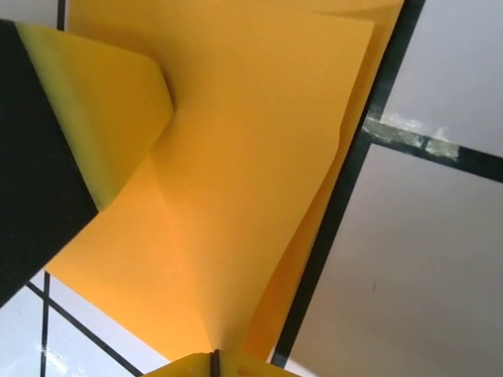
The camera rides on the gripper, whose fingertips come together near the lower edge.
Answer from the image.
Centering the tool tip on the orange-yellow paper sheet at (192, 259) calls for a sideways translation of 6 millimeters left.
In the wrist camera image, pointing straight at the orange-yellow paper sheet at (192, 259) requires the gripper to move up.
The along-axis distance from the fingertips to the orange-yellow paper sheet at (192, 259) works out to 27 millimeters.
